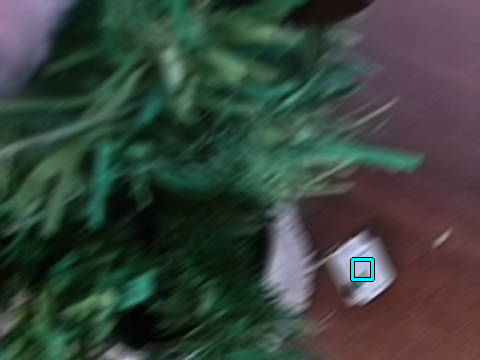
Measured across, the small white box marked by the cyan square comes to 0.9 inches.
